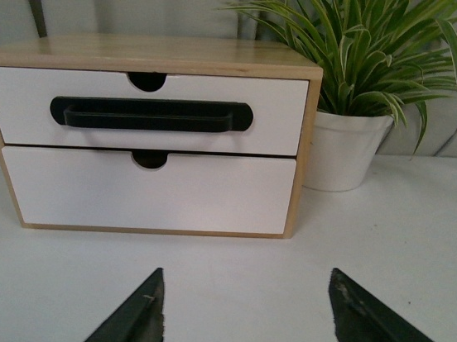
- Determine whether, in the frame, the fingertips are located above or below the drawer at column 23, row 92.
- below
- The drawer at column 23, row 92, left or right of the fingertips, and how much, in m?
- left: 0.199 m
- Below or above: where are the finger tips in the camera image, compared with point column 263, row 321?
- above
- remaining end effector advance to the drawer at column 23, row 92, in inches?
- 10.3 in
